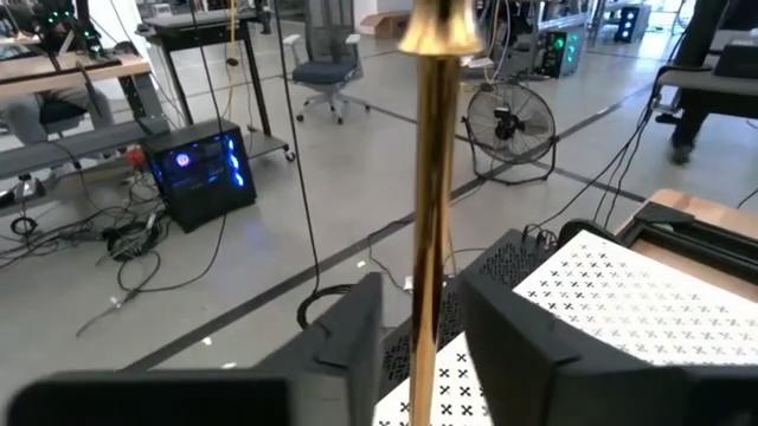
please estimate depth for the tall gold candlestick about 0.059m
Determine the vertical component, in the gripper camera image, of the tall gold candlestick's offset from the gripper's pointing line. 0.061m up
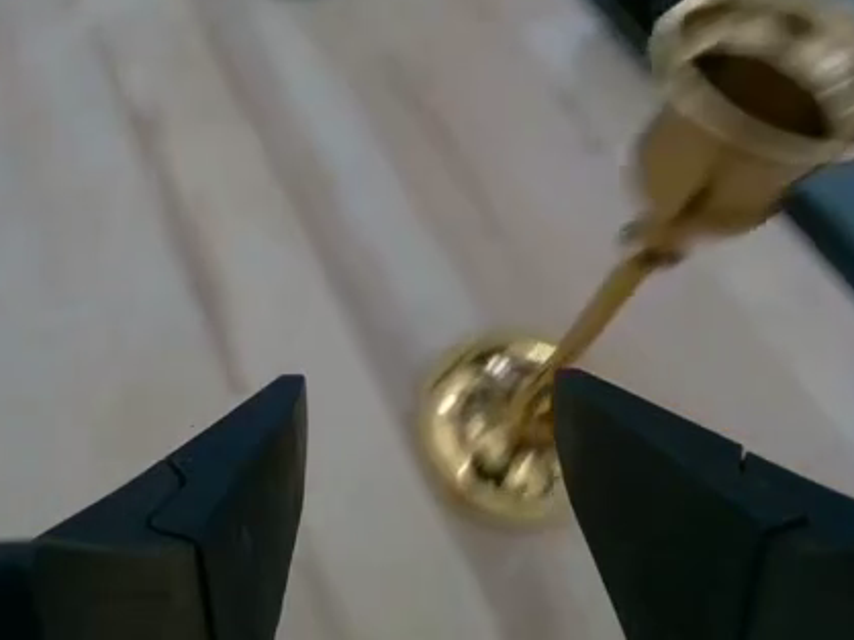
please estimate depth for the tall gold candlestick about 0.089m
Determine the vertical component, in the gripper camera image, of the tall gold candlestick's offset from the gripper's pointing line. 0.052m up
